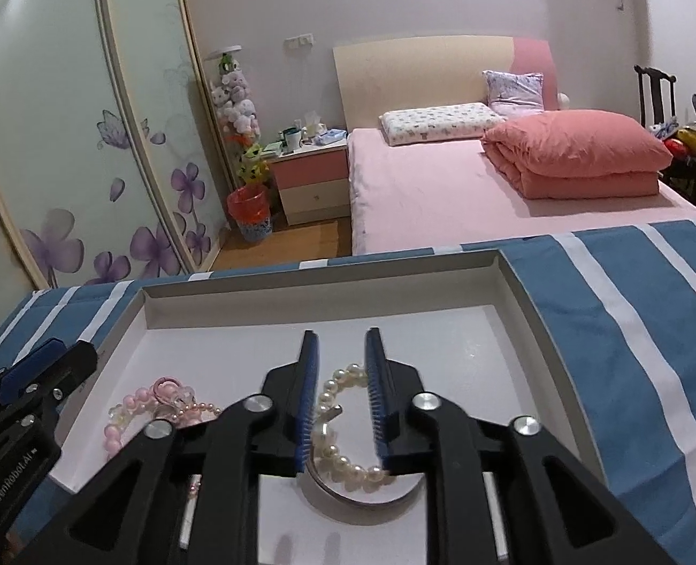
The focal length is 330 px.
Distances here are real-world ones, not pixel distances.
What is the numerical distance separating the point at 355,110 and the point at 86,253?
64.60 inches

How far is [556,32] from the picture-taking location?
141.5cm

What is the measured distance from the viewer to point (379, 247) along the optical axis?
0.899 meters

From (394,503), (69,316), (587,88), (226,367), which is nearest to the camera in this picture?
(394,503)

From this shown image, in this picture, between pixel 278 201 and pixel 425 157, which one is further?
pixel 278 201

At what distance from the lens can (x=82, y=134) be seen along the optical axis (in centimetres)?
84.0

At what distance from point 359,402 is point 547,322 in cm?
14.7

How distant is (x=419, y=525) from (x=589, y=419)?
0.376 feet

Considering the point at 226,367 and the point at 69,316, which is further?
the point at 69,316

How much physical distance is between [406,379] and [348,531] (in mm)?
107

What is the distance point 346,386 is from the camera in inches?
7.97

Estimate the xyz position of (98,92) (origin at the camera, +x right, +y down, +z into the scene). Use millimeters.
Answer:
(-1019, -750, 883)

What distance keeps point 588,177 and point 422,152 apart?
78.3cm

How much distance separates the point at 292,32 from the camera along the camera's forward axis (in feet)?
5.153

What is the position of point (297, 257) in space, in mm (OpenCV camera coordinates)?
(-264, -131, 1721)

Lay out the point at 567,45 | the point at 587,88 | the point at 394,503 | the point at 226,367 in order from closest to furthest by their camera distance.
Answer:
1. the point at 394,503
2. the point at 226,367
3. the point at 567,45
4. the point at 587,88

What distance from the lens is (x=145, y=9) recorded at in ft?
3.351

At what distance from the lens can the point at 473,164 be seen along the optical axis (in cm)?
124.3

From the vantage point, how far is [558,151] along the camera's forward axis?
2.702ft

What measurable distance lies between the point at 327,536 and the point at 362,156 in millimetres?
1554

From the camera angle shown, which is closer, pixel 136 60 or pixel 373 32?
pixel 136 60

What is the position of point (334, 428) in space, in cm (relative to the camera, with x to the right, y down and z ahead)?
(-0.8, 8.6, 18.1)

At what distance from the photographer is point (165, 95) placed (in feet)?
4.400
